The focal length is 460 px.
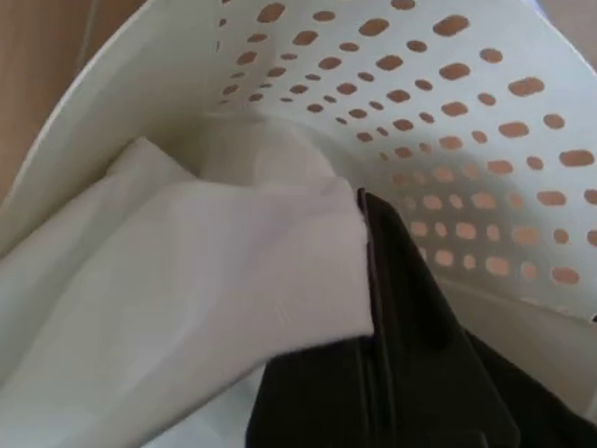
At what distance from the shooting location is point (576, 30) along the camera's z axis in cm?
68.4

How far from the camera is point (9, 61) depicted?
1.451ft

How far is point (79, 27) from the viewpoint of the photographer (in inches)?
18.21

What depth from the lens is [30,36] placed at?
1.470 feet
